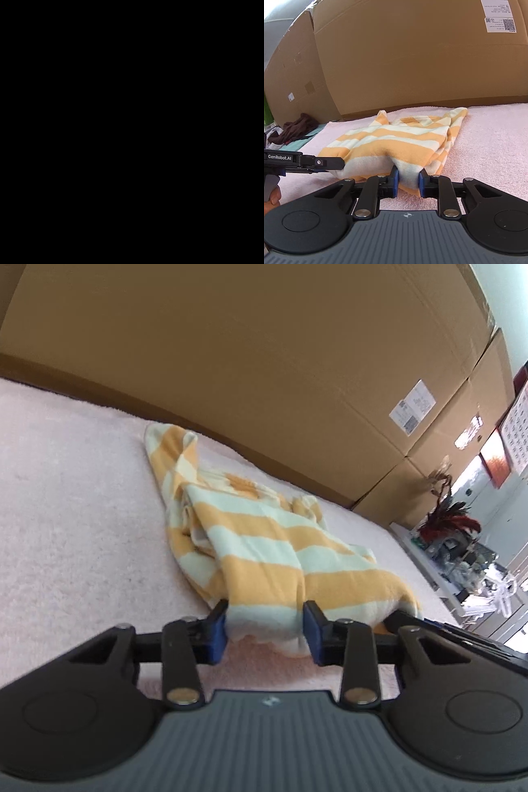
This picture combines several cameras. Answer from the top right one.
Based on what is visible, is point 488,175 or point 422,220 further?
point 488,175

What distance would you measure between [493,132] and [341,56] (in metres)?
0.488

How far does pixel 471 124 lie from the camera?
27.4 cm

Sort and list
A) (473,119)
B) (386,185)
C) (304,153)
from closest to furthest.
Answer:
(386,185), (473,119), (304,153)

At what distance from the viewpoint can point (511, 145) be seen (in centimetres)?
18.1

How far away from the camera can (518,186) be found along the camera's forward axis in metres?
0.120

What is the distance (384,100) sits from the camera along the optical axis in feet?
1.546

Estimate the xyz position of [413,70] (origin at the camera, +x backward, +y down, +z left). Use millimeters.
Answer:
(-383, -166, -44)

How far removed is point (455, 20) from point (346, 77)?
38.1 cm

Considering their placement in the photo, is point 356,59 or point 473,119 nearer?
point 473,119

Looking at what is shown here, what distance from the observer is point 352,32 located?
14.91 inches

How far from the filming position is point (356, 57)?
42.0 cm

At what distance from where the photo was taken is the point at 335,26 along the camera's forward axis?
38.6 cm

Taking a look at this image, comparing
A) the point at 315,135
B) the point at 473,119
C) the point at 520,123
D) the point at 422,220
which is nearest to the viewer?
the point at 422,220

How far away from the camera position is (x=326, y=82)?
52.0 cm

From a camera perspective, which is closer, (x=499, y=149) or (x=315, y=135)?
(x=499, y=149)

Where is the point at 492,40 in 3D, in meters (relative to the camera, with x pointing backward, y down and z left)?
(-0.253, -0.219, -0.224)

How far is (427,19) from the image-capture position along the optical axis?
29.1 centimetres

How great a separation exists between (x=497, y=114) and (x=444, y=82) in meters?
0.162

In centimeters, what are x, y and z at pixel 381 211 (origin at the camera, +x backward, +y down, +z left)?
(-5.8, 3.4, 0.7)

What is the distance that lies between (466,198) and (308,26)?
2.400 ft

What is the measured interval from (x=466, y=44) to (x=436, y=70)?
10.6 cm

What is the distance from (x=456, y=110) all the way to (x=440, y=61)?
137mm
